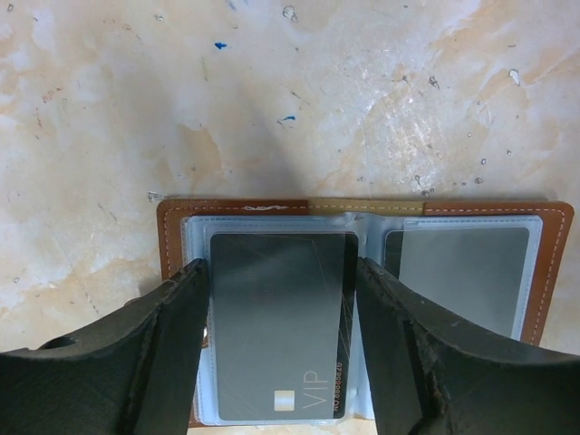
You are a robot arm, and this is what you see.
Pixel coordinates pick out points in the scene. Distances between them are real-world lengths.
The direct distance between pixel (173, 118) and pixel (353, 92) works out to 66 millimetres.
The distance from the camera to pixel (275, 243) is 144 millimetres.
The z-distance from the camera to pixel (353, 92) is 141 millimetres.
By my estimate, pixel (173, 118) is 140 millimetres from the camera.
The distance from the camera to pixel (205, 259) is 144 millimetres.
In this image, the depth of pixel (384, 248) is roughly 148 millimetres.
